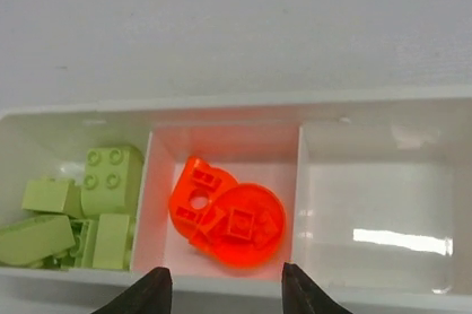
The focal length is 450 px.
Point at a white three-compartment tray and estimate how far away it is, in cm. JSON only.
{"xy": [389, 177], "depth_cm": 25.2}
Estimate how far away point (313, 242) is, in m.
0.26
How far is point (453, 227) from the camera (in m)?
0.24
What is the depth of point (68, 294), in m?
0.29
